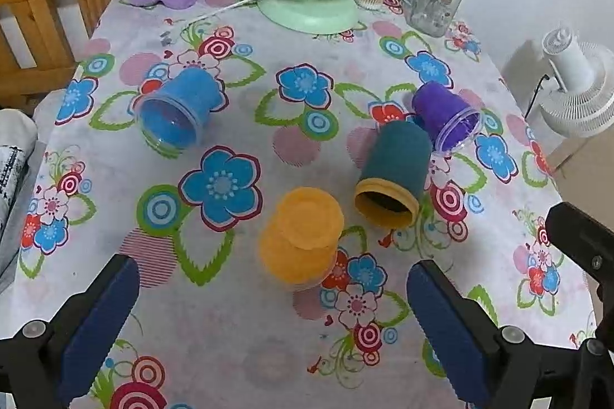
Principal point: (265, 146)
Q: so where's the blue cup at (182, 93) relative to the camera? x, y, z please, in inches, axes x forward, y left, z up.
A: (12.8, 3.4, 2.6)
